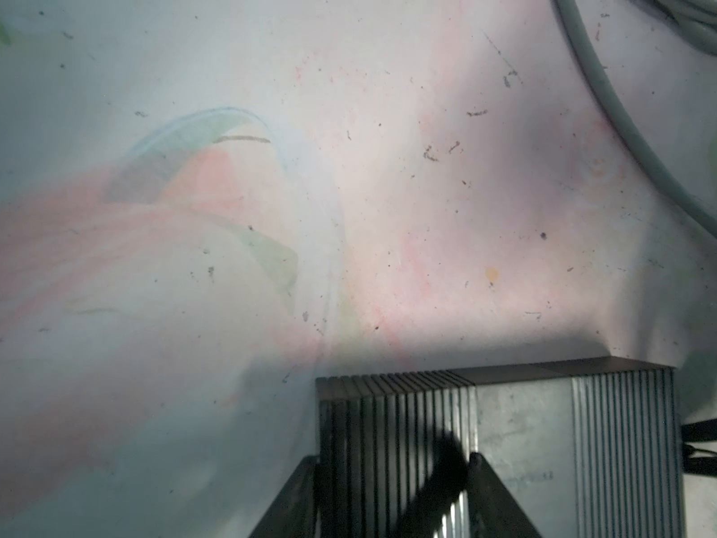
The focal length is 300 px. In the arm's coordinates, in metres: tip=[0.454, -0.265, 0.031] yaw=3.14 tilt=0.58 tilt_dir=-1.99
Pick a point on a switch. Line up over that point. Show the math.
Switch: at (521, 419)
Spot straight below the gripper: (388, 466)
Offset right in the image ≈ 0.042 m
Offset up in the image ≈ 0.012 m
Image right, in the arm's axes = (cos(yaw), sin(yaw)) = (cos(3.14), sin(3.14)) = (-1.000, 0.002)
Image up, in the arm's axes = (-sin(yaw), cos(yaw)) = (-0.002, -1.000)
Move = offset right × image right + offset up × image up = 0.042 × (-1.000, 0.002) + 0.012 × (-0.002, -1.000) = (-0.042, -0.012) m
New position = tip + move = (0.454, -0.265) + (-0.042, -0.012) = (0.412, -0.277) m
Distance to move = √((-0.042)² + (-0.012)²) = 0.044 m
Lined up to begin with (within 0.02 m)? 0.044 ≥ 0.02, so no
